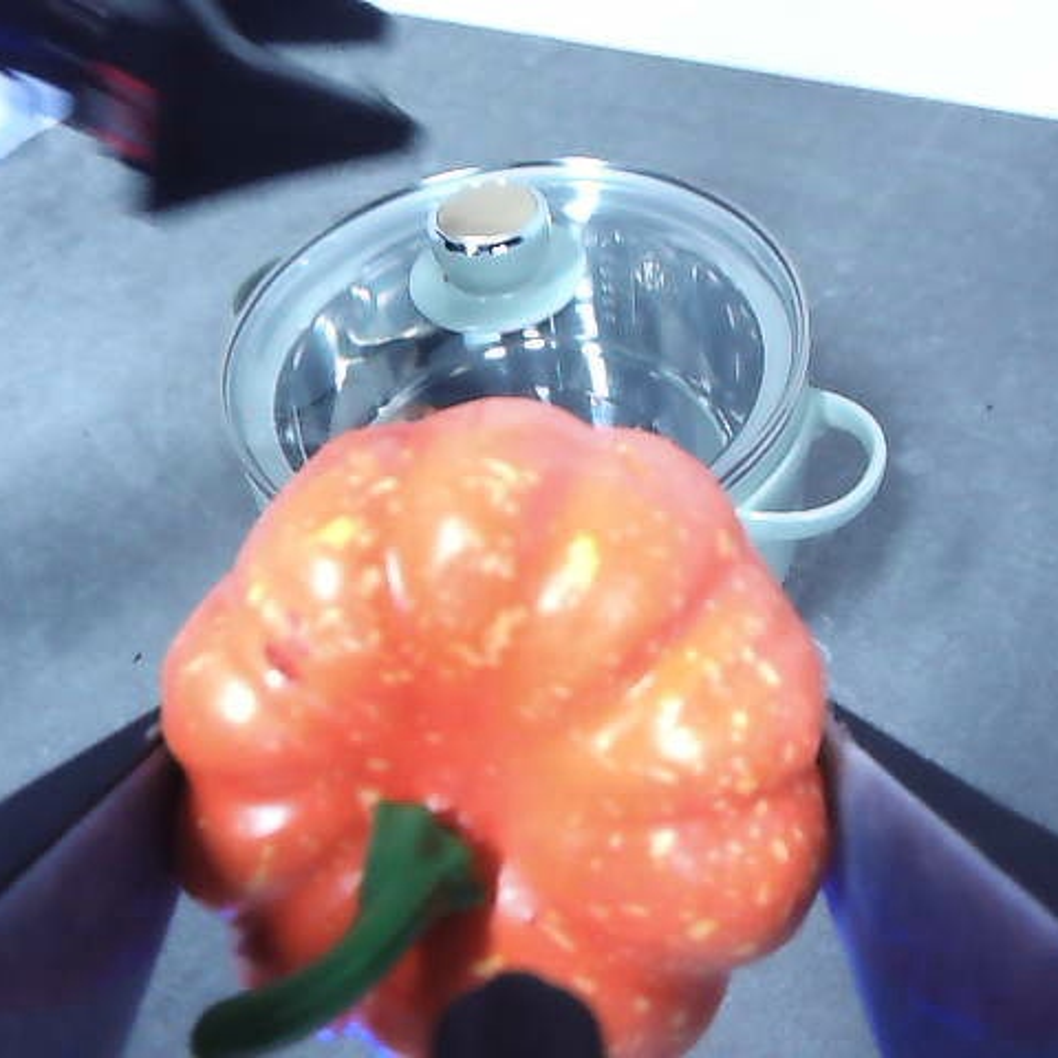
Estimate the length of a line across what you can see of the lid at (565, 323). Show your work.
True span ≈ 24.8 cm
Endpoints: (235, 331), (805, 318)
Span in pixels = √((805 - 235)² + (331 - 318)²) = 570 px
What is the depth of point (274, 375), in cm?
44.8
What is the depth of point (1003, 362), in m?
0.552
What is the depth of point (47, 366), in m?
0.657
